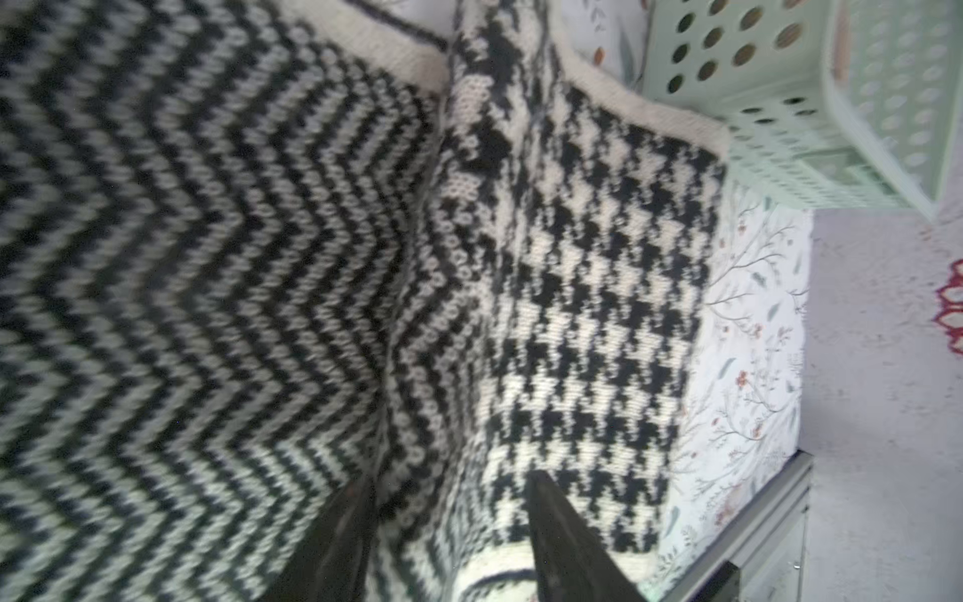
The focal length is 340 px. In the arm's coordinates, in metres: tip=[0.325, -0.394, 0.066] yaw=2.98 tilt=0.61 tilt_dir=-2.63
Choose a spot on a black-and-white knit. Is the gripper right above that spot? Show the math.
Black-and-white knit: pixel (316, 283)
Where the gripper would land: (401, 418)
Error right in the image ≈ -0.031 m
Error up in the image ≈ 0.053 m
Image right, in the arm's axes = (cos(yaw), sin(yaw)) = (cos(2.98), sin(2.98)) = (-0.987, 0.161)
Image up, in the arm's axes = (-sin(yaw), cos(yaw)) = (-0.161, -0.987)
Move = error right × image right + error up × image up = -0.031 × (-0.987, 0.161) + 0.053 × (-0.161, -0.987) = (0.022, -0.057) m
Target = tip + move = (0.325, -0.394) + (0.022, -0.057) = (0.347, -0.451) m
Distance to move = √(0.022² + (-0.057)²) = 0.061 m
Lined up (within 0.02 m)? 0.061 ≥ 0.02, so no
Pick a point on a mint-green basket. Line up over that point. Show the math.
Mint-green basket: pixel (854, 143)
Where the gripper would land: (401, 418)
Error right in the image ≈ 0.204 m
Error up in the image ≈ 0.112 m
Image right, in the arm's axes = (cos(yaw), sin(yaw)) = (cos(2.98), sin(2.98)) = (-0.987, 0.161)
Image up, in the arm's axes = (-sin(yaw), cos(yaw)) = (-0.161, -0.987)
Move = error right × image right + error up × image up = 0.204 × (-0.987, 0.161) + 0.112 × (-0.161, -0.987) = (-0.219, -0.078) m
Target = tip + move = (0.325, -0.394) + (-0.219, -0.078) = (0.106, -0.472) m
Distance to move = √((-0.219)² + (-0.078)²) = 0.232 m
Lined up before the move (within 0.02 m)? 0.232 ≥ 0.02, so no
